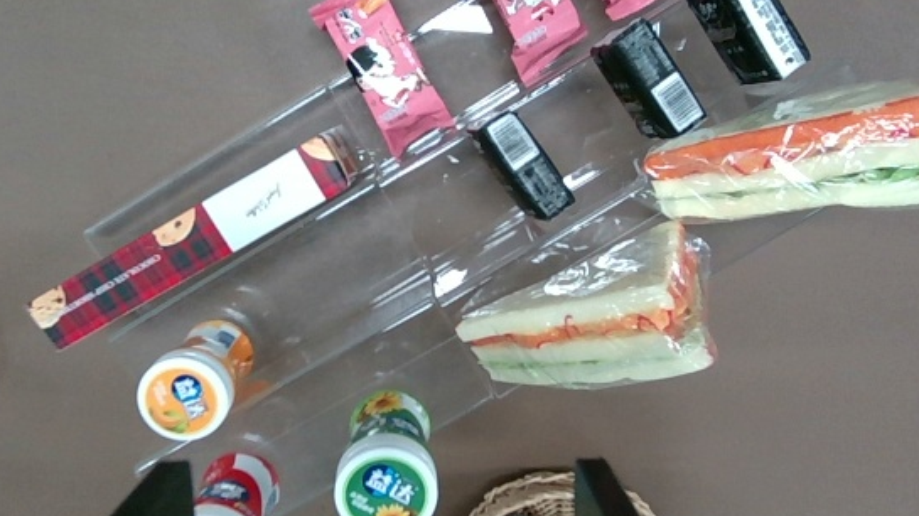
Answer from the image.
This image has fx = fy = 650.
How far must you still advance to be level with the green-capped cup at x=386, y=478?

Approximately 0.173 meters

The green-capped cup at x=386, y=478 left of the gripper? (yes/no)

Yes

